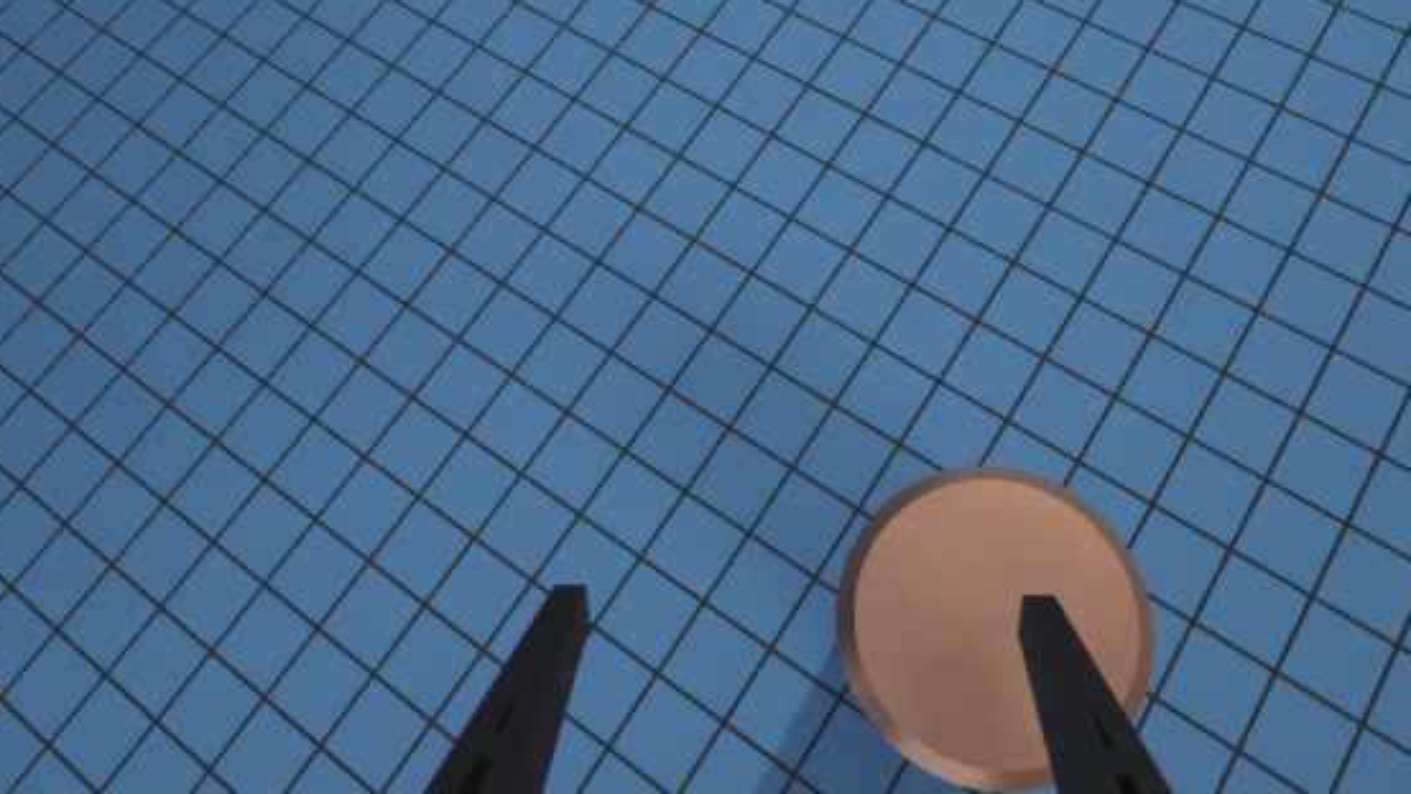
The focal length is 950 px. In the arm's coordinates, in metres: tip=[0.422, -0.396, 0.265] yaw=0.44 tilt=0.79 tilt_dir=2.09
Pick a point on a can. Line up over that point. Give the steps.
Can: at (963, 611)
Going straight down, the gripper lands at: (845, 654)
Error right in the picture ~ 0.029 m
Error up in the picture ~ 0.005 m
Picture right, in the arm's axes = (cos(yaw), sin(yaw)) = (cos(0.44), sin(0.44)) = (0.905, 0.426)
Picture up, in the arm's axes = (-sin(yaw), cos(yaw)) = (-0.426, 0.905)
Move = error right * picture right + error up * picture up = 0.029 * (0.905, 0.426) + 0.005 * (-0.426, 0.905) = (0.024, 0.017) m
New position = tip + move = (0.422, -0.396) + (0.024, 0.017) = (0.446, -0.379) m
Distance to move = sqrt(0.024**2 + 0.017**2) = 0.029 m
Lined up to begin with (within 0.02 m)? 0.029 >= 0.02, so no
